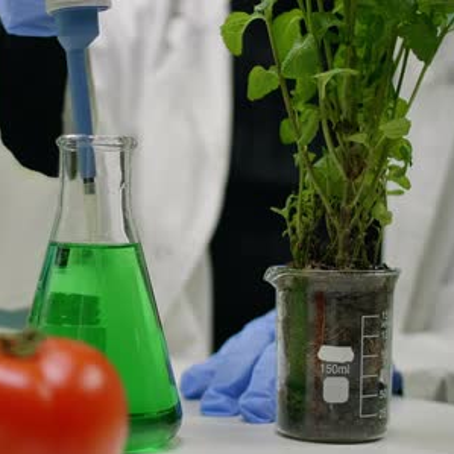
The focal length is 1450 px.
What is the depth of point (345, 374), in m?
0.805
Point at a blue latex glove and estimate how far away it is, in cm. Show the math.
Pixel: (239, 375)
Edge pixels: (208, 415), (274, 310)
Size in pixels = √((274 − 208)² + (415 − 310)²) = 124 px
Actual size ≈ 7.8 cm
Distance = focal length × actual size ÷ size in pixels = 1450 × 7.8 ÷ 124 = 91.2 cm
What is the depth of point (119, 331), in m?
0.776
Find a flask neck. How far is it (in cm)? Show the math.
Pixel: (94, 190)
Edge pixels: (94, 242), (96, 137)
Size in pixels = √((96 − 94)² + (242 − 137)²) = 105 px
Actual size ≈ 5.7 cm
Distance = focal length × actual size ÷ size in pixels = 1450 × 5.7 ÷ 105 = 78.7 cm
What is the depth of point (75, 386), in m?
0.630
